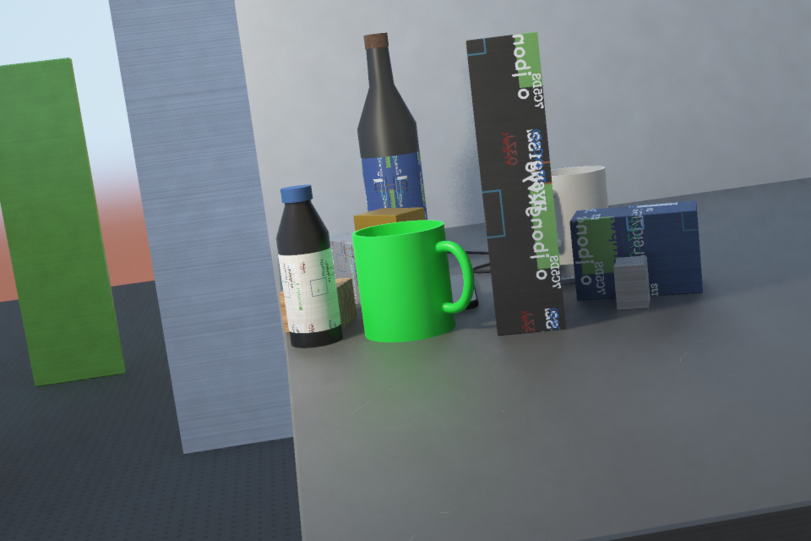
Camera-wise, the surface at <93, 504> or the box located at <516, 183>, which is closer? box located at <516, 183>
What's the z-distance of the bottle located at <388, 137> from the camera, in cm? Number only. 133.4
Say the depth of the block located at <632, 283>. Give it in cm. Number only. 102.7
